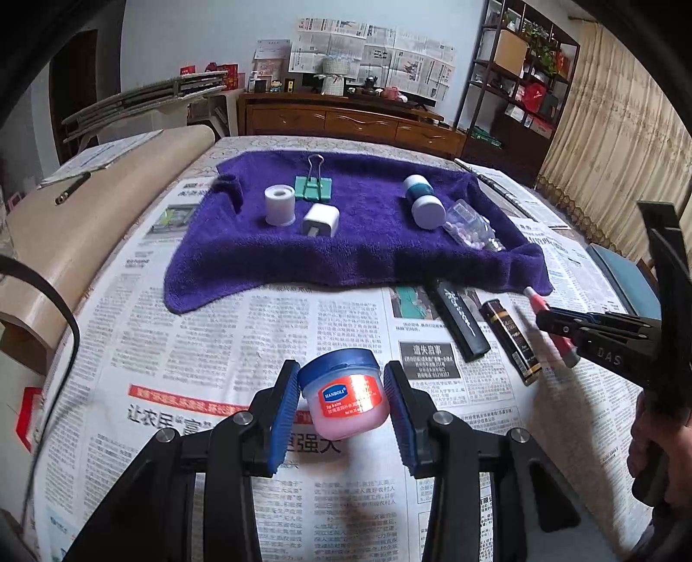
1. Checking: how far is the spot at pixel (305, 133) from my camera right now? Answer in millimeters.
1738
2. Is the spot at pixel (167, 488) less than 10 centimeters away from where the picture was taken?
Yes
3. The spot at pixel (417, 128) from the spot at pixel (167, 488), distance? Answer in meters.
2.289
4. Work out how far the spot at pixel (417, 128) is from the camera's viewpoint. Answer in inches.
68.0
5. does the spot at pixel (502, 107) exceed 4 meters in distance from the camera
No
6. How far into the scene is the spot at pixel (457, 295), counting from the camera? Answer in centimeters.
20.4
